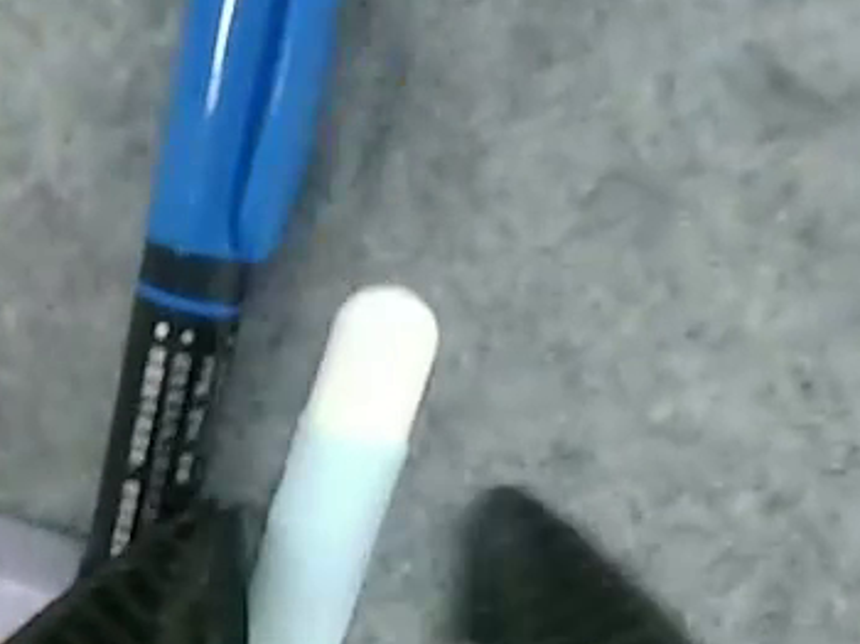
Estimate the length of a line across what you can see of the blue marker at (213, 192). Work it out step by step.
Real size ≈ 1.3 cm
Endpoints: (156, 182), (292, 206)
Apparent size = √((292 − 156)² + (206 − 182)²) = 138 px
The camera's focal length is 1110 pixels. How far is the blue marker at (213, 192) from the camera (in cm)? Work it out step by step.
Depth = focal length × real size ÷ apparent size = 1110 × 1.3 ÷ 138 = 10.5 cm
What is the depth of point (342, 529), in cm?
11.9
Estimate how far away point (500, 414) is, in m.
0.119
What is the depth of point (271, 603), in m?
0.121
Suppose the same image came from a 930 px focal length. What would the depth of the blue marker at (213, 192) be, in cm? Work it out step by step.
Depth = focal length × real size ÷ apparent size = 930 × 1.3 ÷ 138 = 8.8 cm
